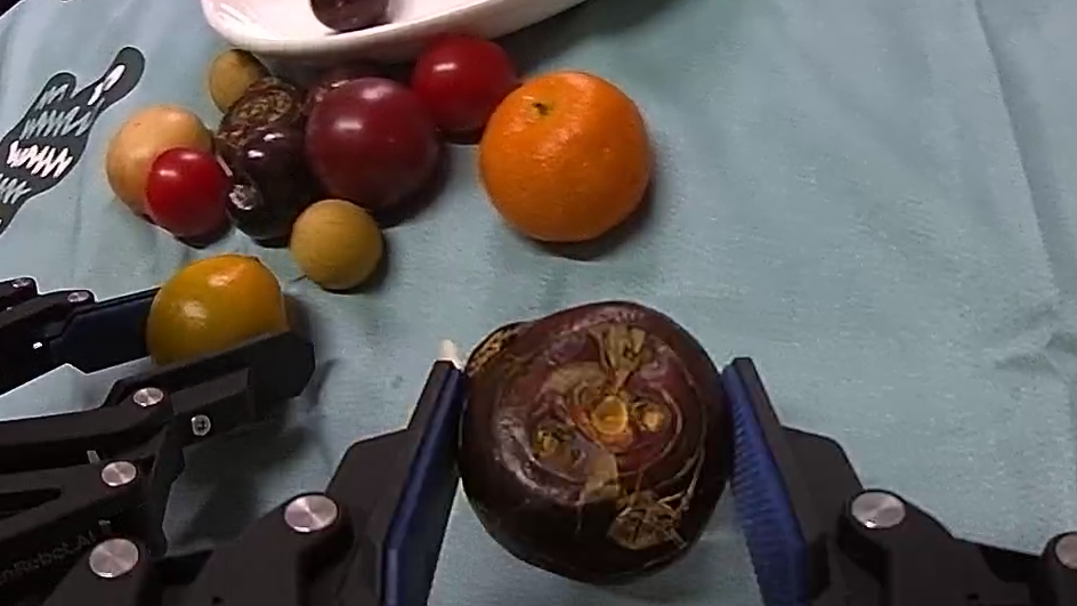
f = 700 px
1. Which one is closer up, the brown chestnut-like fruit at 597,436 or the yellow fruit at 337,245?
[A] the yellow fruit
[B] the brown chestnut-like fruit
B
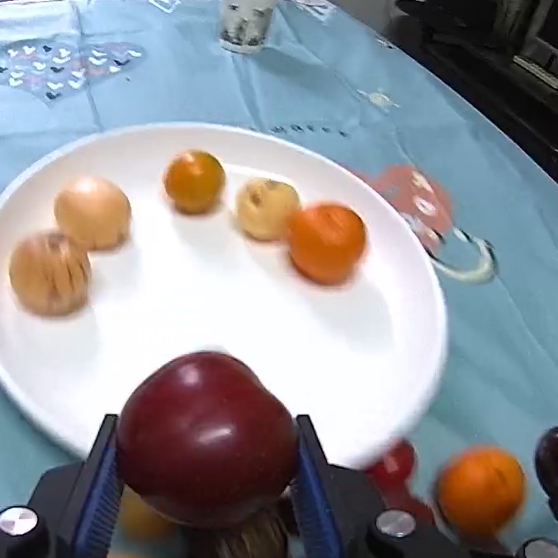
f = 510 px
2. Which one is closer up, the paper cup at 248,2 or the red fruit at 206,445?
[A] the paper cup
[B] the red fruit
B
